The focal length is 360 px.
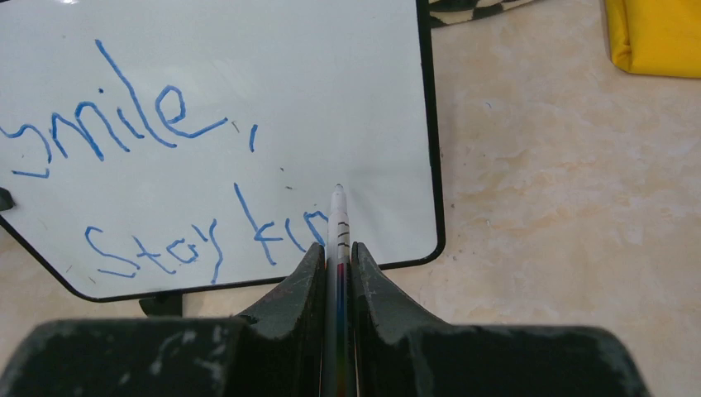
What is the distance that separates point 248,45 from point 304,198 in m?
0.095

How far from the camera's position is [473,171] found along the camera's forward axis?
0.996 ft

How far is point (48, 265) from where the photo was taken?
0.270 m

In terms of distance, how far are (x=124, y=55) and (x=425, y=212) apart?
0.624 ft

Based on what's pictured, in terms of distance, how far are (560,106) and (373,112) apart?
0.209 metres

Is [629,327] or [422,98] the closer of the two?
[422,98]

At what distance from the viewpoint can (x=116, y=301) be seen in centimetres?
31.8

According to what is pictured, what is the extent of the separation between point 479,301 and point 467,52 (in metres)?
0.229

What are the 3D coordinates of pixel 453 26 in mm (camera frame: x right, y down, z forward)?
(101, -171, 350)

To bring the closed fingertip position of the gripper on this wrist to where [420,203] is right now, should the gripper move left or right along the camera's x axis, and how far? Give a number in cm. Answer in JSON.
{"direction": "right", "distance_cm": 4.9}

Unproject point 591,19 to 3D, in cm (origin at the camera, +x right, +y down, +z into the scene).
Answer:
(22.4, -16.9, 32.9)

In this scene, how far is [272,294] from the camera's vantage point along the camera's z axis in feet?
0.291

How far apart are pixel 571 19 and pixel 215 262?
383 millimetres

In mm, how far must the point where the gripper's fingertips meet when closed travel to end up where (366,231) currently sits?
99

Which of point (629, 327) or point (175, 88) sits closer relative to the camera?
point (175, 88)

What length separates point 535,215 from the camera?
285 mm

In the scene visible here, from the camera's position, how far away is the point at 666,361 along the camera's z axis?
244 millimetres

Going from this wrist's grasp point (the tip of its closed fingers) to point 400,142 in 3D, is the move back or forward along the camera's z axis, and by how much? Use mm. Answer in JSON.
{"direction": "forward", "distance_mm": 56}

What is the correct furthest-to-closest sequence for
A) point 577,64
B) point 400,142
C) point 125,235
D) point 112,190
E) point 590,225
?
point 577,64 → point 590,225 → point 125,235 → point 112,190 → point 400,142

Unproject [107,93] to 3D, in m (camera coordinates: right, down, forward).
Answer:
(-0.129, -0.057, 0.189)

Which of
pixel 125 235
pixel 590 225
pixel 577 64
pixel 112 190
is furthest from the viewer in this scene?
pixel 577 64

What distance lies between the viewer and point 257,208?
23.5 cm

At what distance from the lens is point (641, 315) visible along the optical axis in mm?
254

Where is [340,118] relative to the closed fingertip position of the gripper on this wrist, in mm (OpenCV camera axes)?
(-1, -65, 47)

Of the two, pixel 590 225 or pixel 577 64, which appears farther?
pixel 577 64

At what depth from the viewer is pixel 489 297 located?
10.73 inches

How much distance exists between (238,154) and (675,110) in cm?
34.7
